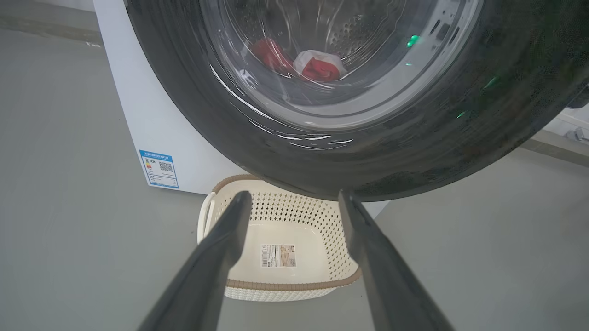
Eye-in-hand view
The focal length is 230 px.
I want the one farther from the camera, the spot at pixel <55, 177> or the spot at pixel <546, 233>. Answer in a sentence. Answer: It's the spot at pixel <546, 233>.
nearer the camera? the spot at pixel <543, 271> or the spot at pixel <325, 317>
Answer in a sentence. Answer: The spot at pixel <325, 317> sits closer.
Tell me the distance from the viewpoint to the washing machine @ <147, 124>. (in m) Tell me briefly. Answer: Around 0.415 m.
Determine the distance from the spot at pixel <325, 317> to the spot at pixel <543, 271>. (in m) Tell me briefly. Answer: About 0.765 m.
